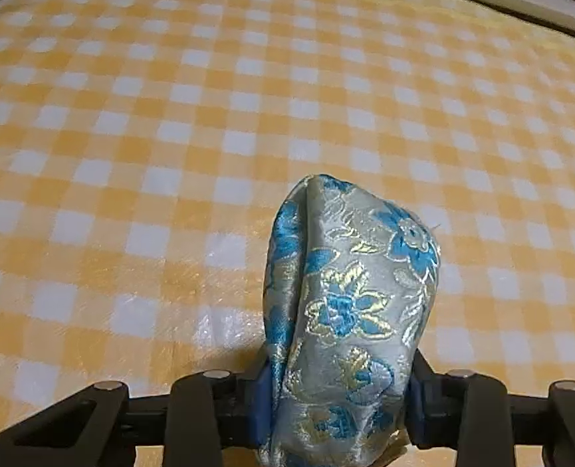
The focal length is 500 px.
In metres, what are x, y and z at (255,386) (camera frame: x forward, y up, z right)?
(0.109, -0.034, -0.008)

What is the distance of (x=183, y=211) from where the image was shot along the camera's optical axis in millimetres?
251

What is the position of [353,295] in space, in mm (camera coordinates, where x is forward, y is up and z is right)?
(118, -15, 16)

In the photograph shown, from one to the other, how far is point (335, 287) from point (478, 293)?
0.17 m

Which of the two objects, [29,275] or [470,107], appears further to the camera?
[470,107]

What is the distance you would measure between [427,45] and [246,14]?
16.0 cm

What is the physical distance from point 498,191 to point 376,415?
0.24 m

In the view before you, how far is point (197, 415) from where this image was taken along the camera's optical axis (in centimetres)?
8.5

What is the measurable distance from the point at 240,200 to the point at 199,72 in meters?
0.12

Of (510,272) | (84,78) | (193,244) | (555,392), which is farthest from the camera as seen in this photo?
(84,78)

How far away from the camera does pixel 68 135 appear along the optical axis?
0.872 feet

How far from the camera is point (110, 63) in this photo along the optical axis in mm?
314

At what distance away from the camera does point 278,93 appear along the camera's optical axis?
32.4 centimetres

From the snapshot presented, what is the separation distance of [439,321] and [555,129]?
0.24 m

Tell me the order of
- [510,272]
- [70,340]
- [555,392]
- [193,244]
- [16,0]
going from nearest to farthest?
[555,392]
[70,340]
[193,244]
[510,272]
[16,0]

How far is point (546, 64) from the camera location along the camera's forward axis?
43.2 centimetres

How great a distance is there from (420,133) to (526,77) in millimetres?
171

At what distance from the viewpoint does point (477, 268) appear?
0.27 meters

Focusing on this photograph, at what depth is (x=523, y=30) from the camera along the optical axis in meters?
0.47

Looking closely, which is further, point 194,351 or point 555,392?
point 194,351

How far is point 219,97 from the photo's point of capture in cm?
31.0

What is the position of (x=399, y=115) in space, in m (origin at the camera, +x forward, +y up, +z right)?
(0.335, 0.083, 0.077)

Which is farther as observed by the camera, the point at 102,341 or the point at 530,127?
the point at 530,127
